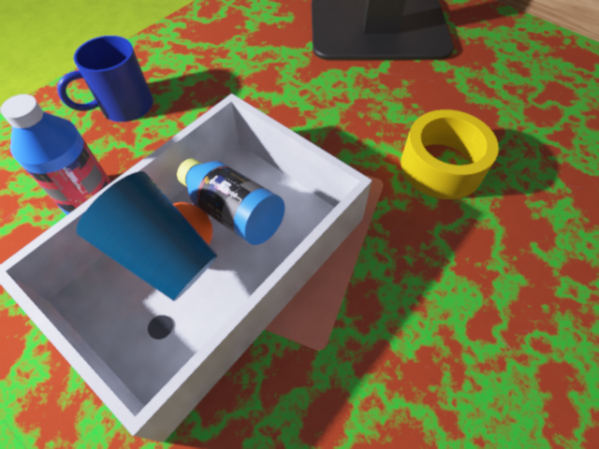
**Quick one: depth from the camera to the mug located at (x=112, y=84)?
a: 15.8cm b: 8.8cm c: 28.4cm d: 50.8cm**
d

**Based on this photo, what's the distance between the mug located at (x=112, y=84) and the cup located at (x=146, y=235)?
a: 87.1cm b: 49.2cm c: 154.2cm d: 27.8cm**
d

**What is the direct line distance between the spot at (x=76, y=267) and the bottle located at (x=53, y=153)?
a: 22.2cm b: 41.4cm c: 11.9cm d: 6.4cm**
c

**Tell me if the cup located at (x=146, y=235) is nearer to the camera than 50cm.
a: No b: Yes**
b

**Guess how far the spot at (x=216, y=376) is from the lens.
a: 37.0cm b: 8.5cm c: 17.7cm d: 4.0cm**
a

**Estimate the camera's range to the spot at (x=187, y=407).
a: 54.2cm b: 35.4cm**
b

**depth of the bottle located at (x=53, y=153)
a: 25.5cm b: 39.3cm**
b

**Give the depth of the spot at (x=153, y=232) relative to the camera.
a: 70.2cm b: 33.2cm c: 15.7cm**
b

